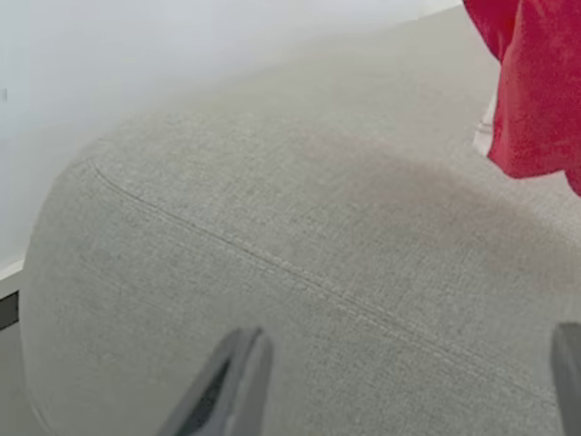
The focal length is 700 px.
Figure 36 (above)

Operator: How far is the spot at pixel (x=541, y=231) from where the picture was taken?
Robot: approx. 42.0 centimeters
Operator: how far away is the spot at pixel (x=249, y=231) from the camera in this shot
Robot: approx. 42.5 centimeters
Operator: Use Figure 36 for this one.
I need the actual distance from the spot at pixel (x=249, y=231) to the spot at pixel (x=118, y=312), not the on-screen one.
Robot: approx. 10.0 centimeters
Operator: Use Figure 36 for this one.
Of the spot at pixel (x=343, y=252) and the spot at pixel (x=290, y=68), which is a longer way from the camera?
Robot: the spot at pixel (x=290, y=68)
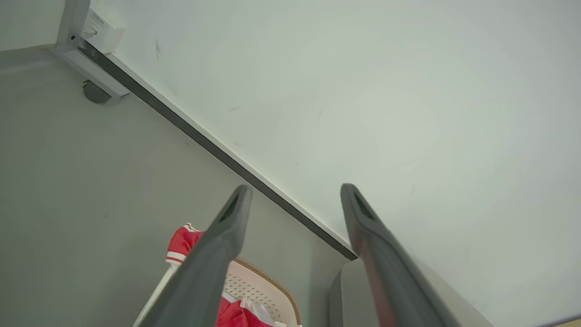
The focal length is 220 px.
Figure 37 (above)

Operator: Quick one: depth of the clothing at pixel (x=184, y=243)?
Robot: approx. 35.9 centimeters
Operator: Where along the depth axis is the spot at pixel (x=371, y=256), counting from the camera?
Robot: approx. 7.2 centimeters
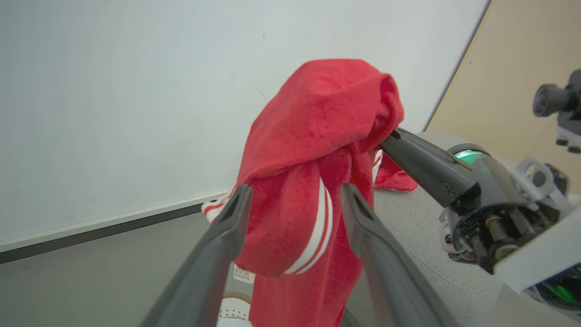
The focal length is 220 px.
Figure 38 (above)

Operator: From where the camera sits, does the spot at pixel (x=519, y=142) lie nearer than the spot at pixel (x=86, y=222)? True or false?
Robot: false
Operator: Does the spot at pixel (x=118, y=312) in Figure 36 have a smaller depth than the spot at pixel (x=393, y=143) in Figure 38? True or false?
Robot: false
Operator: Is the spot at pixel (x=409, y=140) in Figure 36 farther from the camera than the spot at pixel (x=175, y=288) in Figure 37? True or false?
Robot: true
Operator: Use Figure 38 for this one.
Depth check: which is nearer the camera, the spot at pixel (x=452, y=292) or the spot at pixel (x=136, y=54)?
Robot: the spot at pixel (x=452, y=292)
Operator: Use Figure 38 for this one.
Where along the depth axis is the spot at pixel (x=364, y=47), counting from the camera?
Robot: approx. 87.5 centimeters
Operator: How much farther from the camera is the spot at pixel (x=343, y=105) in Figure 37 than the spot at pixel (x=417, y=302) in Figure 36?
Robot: 27.9 centimeters
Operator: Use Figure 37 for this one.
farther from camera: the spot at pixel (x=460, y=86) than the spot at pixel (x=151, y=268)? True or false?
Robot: true
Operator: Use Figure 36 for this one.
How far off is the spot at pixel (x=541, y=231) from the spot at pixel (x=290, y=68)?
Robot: approx. 27.9 centimeters
